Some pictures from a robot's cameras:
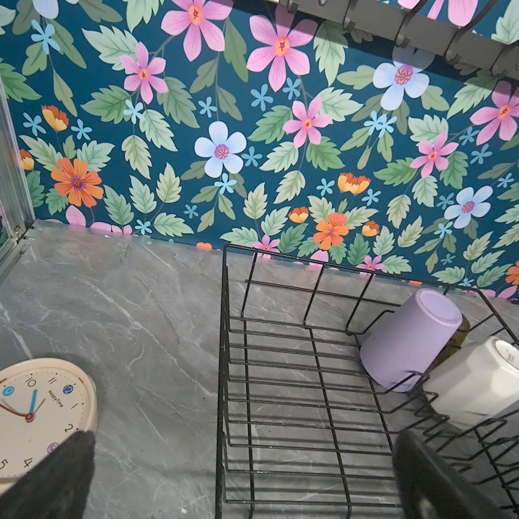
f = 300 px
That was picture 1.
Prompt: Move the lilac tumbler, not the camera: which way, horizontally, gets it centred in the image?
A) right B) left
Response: B

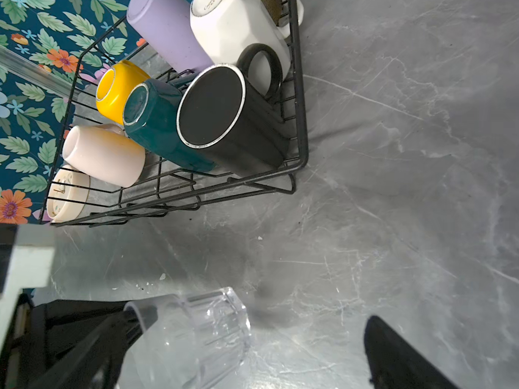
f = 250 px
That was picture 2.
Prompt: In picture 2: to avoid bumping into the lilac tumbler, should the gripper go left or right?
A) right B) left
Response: A

